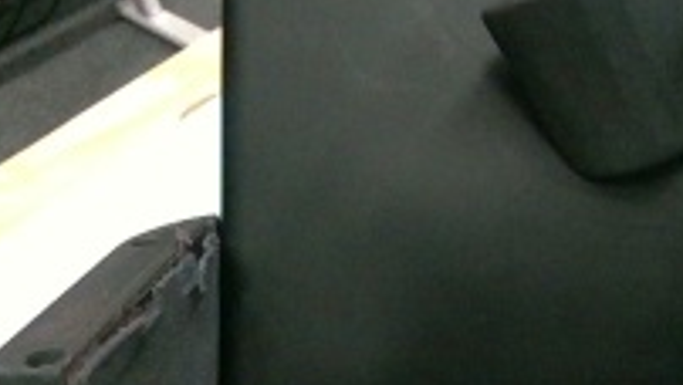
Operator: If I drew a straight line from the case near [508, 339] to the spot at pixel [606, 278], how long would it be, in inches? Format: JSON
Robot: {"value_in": 0.5}
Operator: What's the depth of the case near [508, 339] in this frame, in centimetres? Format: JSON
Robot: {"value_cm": 8.3}
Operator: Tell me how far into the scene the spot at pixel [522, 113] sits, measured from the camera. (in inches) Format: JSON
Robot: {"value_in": 3.2}
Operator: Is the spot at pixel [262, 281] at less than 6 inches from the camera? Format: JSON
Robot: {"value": true}
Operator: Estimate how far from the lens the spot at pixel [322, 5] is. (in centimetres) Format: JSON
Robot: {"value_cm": 9.0}
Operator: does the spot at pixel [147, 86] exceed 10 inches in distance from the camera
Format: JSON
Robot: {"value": true}
